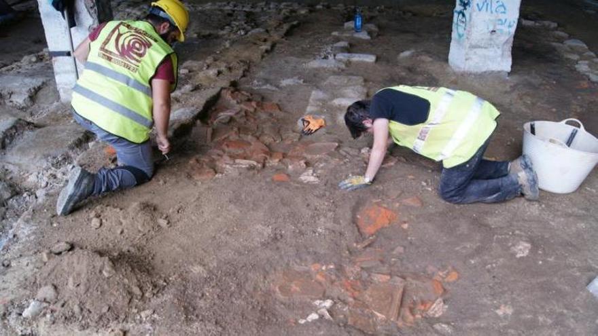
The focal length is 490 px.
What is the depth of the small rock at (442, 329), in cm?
247.5
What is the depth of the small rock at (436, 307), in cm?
260.4
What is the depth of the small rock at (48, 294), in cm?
255.5
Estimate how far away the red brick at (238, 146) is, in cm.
413.7
